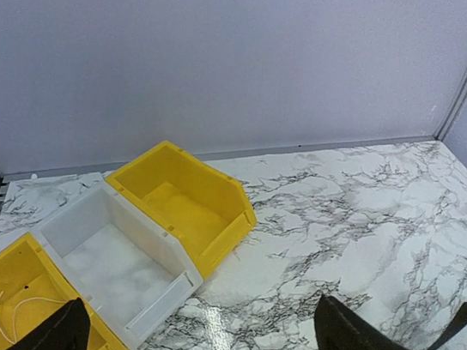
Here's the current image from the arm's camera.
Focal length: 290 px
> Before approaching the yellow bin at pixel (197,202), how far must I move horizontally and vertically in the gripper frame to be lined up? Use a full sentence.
The alignment correction needed for the yellow bin at pixel (197,202) in gripper coordinates is 0.3 centimetres left and 15.0 centimetres down.
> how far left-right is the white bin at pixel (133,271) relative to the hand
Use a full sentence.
The sideways correction needed to align the end effector with the white bin at pixel (133,271) is 8.7 centimetres left.
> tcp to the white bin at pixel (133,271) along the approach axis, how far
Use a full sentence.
Along the tool axis, the white bin at pixel (133,271) sits beyond the tool tip by 20.8 centimetres.
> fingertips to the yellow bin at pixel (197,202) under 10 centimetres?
No.
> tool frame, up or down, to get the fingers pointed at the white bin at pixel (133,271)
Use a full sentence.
To aim directly at the white bin at pixel (133,271), the end effector must shift, in its own frame, down.
